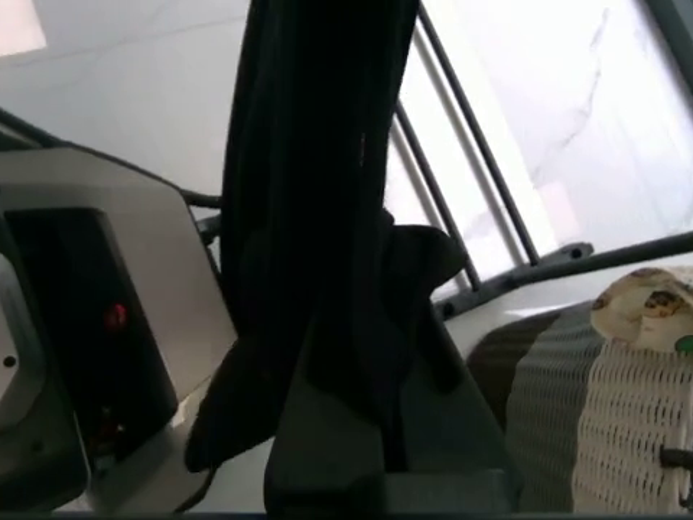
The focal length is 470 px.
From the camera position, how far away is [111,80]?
794 millimetres

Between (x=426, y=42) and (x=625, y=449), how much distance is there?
0.809 m

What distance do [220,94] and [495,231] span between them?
1.954 ft

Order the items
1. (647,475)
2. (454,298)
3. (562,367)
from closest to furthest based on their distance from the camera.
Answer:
(647,475) → (562,367) → (454,298)

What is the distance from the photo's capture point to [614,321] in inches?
20.42

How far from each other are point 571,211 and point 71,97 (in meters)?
0.986

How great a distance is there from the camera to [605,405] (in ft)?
1.765

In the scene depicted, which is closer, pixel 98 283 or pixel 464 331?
pixel 98 283

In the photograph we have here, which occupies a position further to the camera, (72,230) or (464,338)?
(464,338)

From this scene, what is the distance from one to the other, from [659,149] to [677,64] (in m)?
0.245

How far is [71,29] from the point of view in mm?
788

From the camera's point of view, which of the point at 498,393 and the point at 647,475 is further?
the point at 498,393

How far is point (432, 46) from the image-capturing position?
3.180ft

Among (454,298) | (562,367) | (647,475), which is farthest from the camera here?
(454,298)

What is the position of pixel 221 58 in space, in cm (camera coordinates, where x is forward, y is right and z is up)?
(87.1, -23.7, 38.1)

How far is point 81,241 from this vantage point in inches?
20.33

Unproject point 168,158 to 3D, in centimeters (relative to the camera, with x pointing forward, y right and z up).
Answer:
(79.8, -31.1, 17.7)

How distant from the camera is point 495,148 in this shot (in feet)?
3.221

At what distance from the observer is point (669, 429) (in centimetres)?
45.3

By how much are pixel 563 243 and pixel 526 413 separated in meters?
0.457

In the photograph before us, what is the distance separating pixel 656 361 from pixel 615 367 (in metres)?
0.053

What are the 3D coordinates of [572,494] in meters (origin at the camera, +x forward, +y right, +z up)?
(0.554, 0.263, -0.274)

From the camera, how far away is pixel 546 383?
646 millimetres
